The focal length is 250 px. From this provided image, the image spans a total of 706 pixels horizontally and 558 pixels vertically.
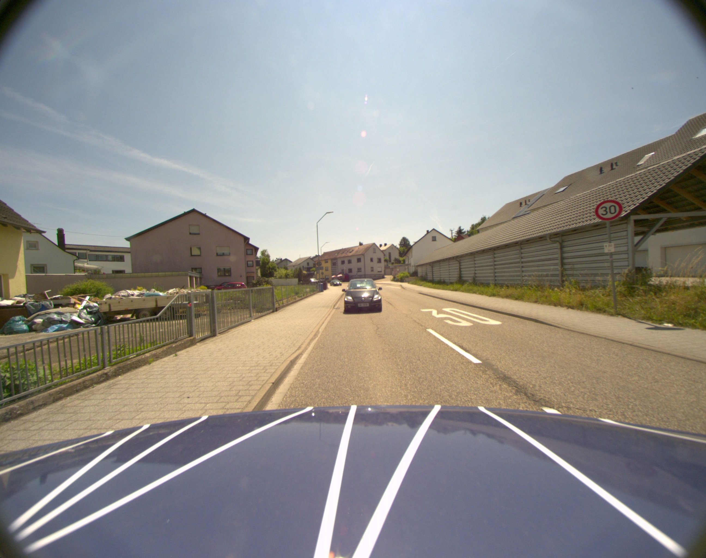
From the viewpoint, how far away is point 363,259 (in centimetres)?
7199

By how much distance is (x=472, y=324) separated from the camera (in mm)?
7920

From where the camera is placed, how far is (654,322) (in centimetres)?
608

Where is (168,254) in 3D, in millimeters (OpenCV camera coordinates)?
(-23654, -3491, 31586)

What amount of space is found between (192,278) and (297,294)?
40.3ft

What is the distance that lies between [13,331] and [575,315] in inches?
739

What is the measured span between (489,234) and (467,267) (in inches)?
118

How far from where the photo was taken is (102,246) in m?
53.4

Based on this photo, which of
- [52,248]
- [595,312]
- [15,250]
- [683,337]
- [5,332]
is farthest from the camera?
[52,248]

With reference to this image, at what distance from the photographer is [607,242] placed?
8.79m

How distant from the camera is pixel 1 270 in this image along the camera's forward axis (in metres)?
10.2

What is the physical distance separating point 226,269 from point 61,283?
18.2m

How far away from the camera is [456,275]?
74.8 feet

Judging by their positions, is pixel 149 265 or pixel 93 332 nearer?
pixel 93 332

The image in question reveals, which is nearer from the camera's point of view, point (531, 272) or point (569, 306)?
point (569, 306)

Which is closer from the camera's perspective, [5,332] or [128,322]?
[5,332]

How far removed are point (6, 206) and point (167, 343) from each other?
14.1 m

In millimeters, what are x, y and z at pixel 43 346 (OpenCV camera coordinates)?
(-7938, 1644, 6332)

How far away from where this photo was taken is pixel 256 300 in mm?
10284

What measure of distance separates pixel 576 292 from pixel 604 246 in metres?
1.84

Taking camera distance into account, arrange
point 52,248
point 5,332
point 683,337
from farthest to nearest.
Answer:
point 52,248 > point 5,332 > point 683,337

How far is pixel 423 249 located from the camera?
47.8 metres

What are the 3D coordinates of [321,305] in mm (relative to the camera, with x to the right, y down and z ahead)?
(-2001, 1478, 15284)
